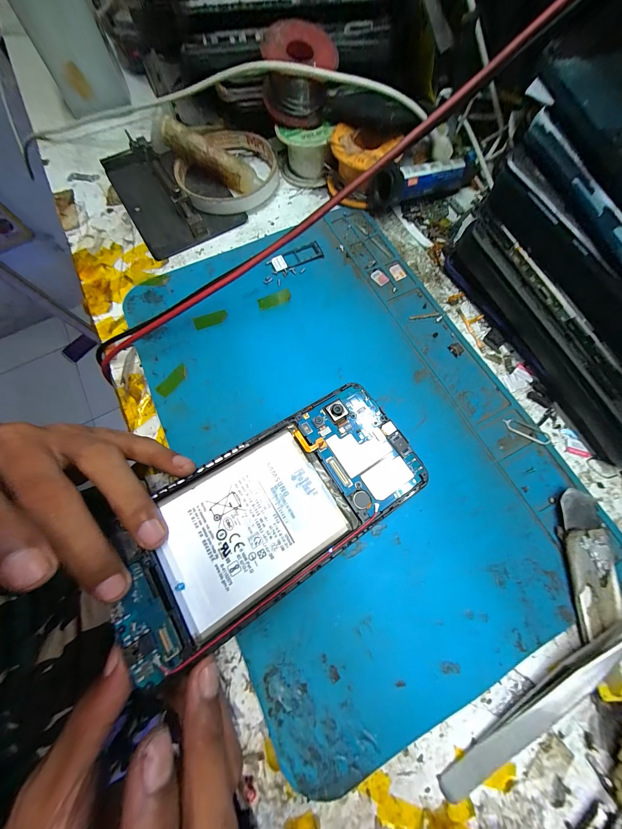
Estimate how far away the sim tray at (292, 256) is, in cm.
19.6
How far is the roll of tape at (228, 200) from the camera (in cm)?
21.7
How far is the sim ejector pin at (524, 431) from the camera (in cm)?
15.7
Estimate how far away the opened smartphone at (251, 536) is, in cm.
13.2
